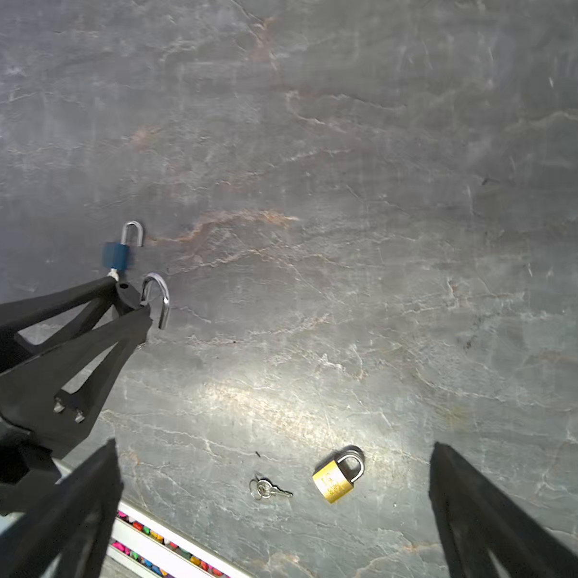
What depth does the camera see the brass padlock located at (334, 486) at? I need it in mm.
261mm.
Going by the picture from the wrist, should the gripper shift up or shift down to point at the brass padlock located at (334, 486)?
Down.
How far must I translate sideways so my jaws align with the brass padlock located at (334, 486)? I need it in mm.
Right: 51mm.
